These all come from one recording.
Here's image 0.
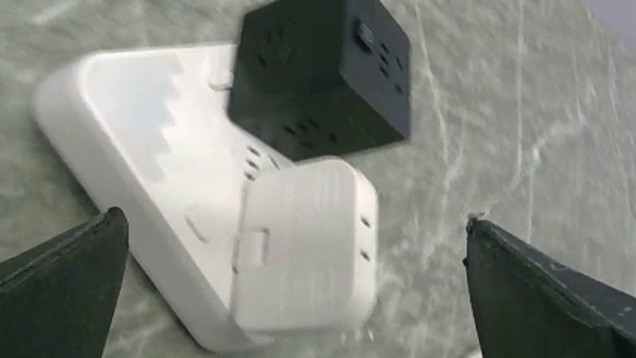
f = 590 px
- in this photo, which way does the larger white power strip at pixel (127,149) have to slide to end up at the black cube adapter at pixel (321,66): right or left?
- right
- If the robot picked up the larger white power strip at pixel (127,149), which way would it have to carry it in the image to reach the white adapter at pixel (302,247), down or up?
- down
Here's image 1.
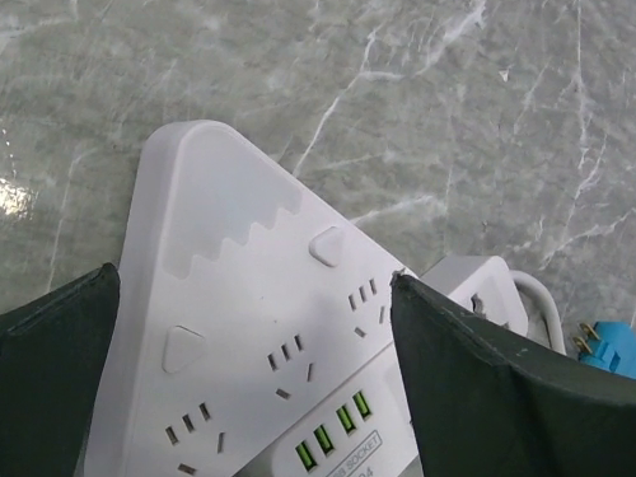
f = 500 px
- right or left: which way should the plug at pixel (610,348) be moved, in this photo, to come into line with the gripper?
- left
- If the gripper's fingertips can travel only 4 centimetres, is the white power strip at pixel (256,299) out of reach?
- nope
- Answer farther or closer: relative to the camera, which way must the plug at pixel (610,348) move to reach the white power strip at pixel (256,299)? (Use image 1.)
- closer
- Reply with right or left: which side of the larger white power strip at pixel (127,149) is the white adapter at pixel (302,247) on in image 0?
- right
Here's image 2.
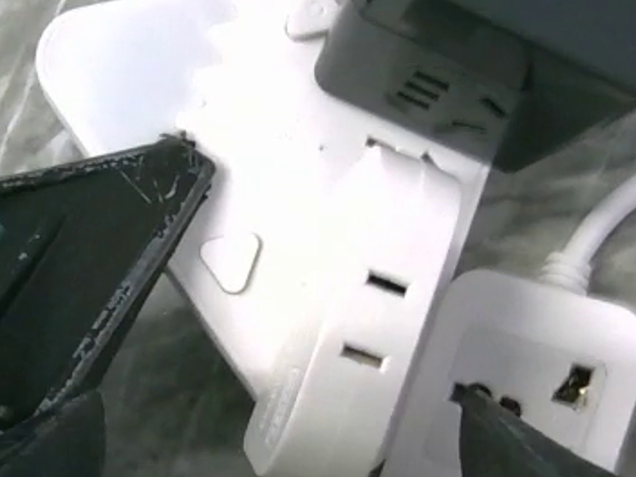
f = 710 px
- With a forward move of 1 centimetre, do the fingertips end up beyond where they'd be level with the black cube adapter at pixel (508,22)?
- nope
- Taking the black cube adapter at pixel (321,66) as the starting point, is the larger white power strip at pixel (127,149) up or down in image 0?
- down
